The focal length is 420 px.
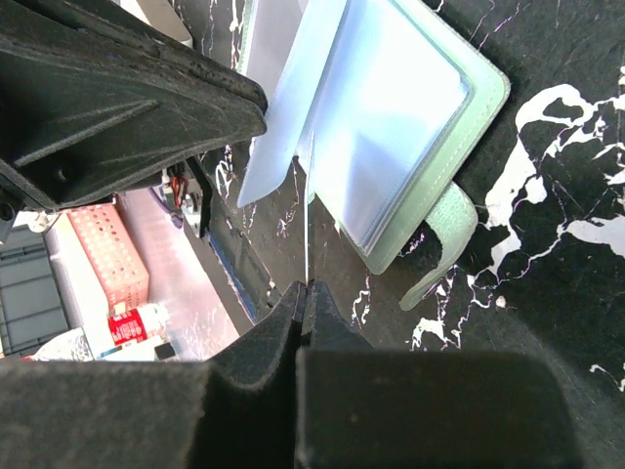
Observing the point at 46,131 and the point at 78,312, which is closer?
the point at 46,131

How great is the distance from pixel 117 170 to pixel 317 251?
124mm

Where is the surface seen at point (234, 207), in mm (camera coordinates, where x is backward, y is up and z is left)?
(-340, 21, 61)

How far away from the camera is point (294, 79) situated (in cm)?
16.4

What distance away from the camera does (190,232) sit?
1.536 ft

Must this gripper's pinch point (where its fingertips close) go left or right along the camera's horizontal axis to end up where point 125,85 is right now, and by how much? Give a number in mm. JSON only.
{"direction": "left", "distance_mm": 55}

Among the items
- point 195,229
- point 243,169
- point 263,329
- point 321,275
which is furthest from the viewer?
point 195,229

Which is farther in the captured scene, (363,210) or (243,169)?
(243,169)

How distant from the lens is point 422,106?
0.145 meters

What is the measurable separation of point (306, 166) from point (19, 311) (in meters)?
2.673

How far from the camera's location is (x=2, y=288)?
235.9cm

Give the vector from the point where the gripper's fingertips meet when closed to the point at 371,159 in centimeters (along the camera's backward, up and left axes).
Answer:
(-2.4, 5.0, -2.6)

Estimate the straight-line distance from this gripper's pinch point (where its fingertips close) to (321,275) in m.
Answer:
0.104

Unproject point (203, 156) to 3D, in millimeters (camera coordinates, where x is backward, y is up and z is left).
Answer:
(-374, 68, 95)

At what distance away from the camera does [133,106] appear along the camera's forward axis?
0.137 m

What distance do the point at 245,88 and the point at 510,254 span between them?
10.7 centimetres

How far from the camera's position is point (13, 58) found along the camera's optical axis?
120mm

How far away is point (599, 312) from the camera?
0.397 ft

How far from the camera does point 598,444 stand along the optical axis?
0.131m

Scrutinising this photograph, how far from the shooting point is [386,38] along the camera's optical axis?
0.151 m

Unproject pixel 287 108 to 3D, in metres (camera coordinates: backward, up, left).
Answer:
(-0.172, 0.051, 0.010)

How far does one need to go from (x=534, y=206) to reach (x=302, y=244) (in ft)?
0.505

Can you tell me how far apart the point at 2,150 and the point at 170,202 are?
1.326 feet

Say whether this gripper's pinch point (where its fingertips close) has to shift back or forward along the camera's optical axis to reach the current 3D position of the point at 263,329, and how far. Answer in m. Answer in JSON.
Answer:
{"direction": "back", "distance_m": 0.053}

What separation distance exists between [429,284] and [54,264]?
9.116ft

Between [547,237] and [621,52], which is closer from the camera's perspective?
[621,52]

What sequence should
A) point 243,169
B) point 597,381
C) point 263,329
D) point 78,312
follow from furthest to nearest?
point 78,312, point 243,169, point 597,381, point 263,329
